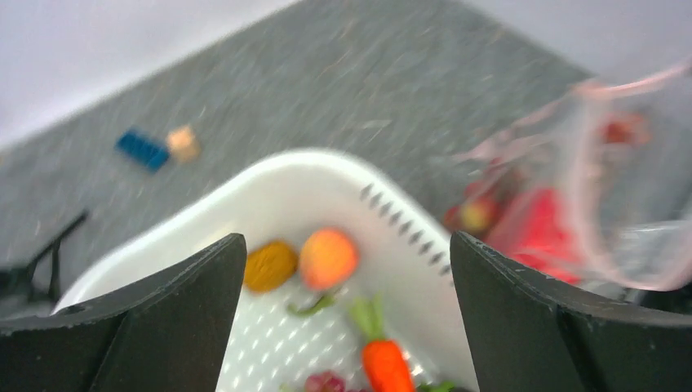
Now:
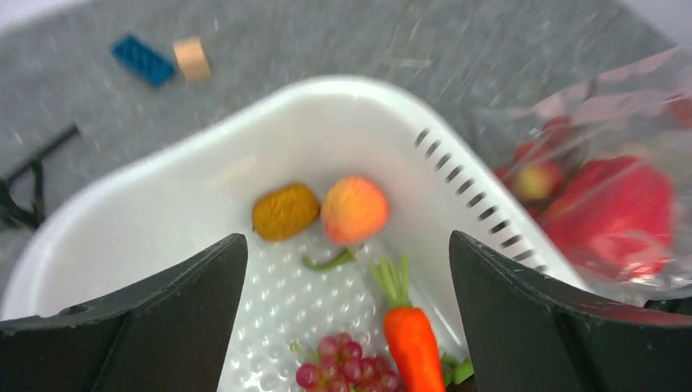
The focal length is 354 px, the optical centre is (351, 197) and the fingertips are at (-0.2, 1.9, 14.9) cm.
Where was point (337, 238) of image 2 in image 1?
[314, 285]
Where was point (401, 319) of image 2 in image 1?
[375, 351]
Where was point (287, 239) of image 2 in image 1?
[272, 289]
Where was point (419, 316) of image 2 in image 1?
[391, 347]
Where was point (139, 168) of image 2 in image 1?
[140, 240]
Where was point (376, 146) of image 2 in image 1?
[335, 202]
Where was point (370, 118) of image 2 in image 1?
[324, 181]
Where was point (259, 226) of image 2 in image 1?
[248, 280]
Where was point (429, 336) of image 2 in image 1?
[401, 363]
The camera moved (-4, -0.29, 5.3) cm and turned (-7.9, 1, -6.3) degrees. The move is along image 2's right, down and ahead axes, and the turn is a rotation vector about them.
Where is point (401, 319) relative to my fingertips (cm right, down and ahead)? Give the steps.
Match in image 1: (375, 351)
Lens distortion: small
With the camera's turn undone = (375, 351) rotated by (7.9, -1, 6.3) degrees = (354, 297)
Disparity in x = 354 - 401 = -47 px
Pixels from centre = 354 - 351 = 3 px
Depth = (focal length * move right - pixels from centre * move ahead) / disparity = (354 * (-4) - 3 * 5.3) / (-47) = (-1416 - 15.9) / (-47) = -1431.9 / (-47) = 30.5 cm
Right of the camera ~ 4.4 cm
Down from the camera ~ 10.7 cm
Offset = (right, down, depth) - fingertips = (4.4, 10.7, 30.5) - (-0.2, 1.9, 14.9) = (4.6, 8.8, 15.6) cm
Is that point where the fingertips would close? no
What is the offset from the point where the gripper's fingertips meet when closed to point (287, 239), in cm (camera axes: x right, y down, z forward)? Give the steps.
Match in image 1: (272, 289)
Lens distortion: small
With the camera's turn undone = (272, 289) rotated by (7.9, -1, 6.3) degrees = (261, 229)
Disparity in x = 261 - 287 = -26 px
Pixels from centre = 261 - 351 = -90 px
Depth = (focal length * move right - pixels from centre * move ahead) / disparity = (354 * (-4) - (-90) * 5.3) / (-26) = (-1416 - (-477)) / (-26) = -939 / (-26) = 36.1 cm
Right of the camera = (x - centre x) * depth / focal length = (287 - 351) * 36.1 / 354 = -6.5 cm
Down from the camera = (y - centre y) * depth / focal length = (239 - 197) * 36.1 / 354 = 4.3 cm
Offset = (right, down, depth) - fingertips = (-6.5, 4.3, 36.1) - (-0.2, 1.9, 14.9) = (-6.3, 2.4, 21.2) cm
Is that point where the fingertips would close? no
